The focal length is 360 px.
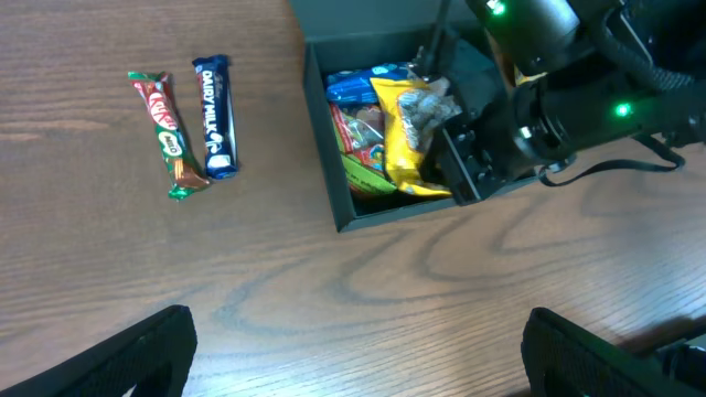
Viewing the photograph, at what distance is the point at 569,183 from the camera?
0.46m

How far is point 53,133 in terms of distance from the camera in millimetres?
357

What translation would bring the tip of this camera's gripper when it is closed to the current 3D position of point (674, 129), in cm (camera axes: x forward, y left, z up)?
(7.1, -15.1, 6.6)

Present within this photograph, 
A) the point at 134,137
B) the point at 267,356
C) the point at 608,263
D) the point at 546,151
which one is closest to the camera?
the point at 546,151

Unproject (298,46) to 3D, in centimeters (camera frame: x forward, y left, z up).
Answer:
(42.9, 6.8, 18.3)

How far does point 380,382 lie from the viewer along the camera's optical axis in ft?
1.18

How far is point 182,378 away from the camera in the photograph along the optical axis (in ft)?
0.30

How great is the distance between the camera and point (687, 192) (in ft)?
1.60

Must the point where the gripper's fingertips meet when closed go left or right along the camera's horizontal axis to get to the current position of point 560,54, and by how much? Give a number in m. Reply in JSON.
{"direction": "right", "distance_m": 0.109}

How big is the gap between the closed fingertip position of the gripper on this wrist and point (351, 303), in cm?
28.8

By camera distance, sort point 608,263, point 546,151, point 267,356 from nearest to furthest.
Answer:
point 546,151, point 267,356, point 608,263

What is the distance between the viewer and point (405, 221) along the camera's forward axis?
1.322ft

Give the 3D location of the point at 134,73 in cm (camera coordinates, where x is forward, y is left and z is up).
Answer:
(36.2, 22.5, 12.8)

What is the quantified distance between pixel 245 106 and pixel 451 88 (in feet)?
0.76

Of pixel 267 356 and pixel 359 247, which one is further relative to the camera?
pixel 359 247

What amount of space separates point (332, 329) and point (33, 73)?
40.6 centimetres

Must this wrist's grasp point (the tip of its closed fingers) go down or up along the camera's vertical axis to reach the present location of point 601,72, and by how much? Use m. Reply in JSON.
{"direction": "up", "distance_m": 0.102}

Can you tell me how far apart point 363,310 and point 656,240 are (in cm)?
39.8

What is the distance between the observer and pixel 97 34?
38.8cm

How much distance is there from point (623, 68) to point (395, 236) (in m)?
0.26

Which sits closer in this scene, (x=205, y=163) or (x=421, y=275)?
(x=205, y=163)

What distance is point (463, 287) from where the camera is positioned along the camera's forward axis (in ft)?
1.31

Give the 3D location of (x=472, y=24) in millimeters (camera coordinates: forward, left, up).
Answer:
(373, -123, 183)

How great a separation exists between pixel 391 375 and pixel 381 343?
0.03 metres

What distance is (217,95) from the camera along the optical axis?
37.4cm

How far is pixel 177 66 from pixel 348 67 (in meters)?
0.19

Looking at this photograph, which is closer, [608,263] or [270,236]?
[270,236]
